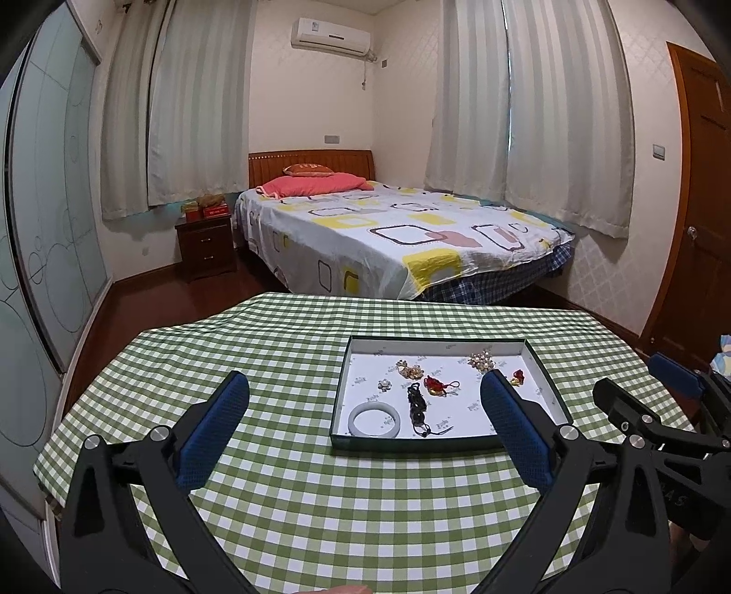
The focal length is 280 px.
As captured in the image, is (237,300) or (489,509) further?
(237,300)

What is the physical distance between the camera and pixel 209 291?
1.830 metres

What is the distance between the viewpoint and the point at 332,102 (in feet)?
7.999

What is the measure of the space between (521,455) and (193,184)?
100.78 inches

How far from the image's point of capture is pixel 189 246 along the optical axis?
186.8 cm

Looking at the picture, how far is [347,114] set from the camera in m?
2.597

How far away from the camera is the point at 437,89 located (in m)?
1.836

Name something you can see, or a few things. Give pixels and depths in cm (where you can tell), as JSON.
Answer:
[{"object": "pearl brooch", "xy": [482, 360], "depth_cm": 45.8}, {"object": "white bangle", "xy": [375, 421]}, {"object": "gold brooch", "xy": [408, 369], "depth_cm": 45.7}, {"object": "table", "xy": [274, 494], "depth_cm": 25.1}, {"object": "shallow dark-green tray", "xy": [446, 443], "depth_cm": 29.7}, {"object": "wooden door", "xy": [699, 220]}]

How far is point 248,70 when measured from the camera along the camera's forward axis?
170.7cm

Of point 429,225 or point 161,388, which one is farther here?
point 429,225

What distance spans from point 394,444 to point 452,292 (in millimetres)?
620

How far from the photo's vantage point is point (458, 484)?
0.266 m

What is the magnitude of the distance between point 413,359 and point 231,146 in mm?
2381

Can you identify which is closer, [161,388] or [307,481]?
[307,481]

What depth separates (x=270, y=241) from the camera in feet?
5.196

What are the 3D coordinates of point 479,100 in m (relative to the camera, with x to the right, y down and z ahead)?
(0.849, -1.454, 1.611)

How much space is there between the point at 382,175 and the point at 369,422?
2930mm

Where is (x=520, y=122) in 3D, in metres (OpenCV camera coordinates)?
(1.061, -1.185, 1.457)
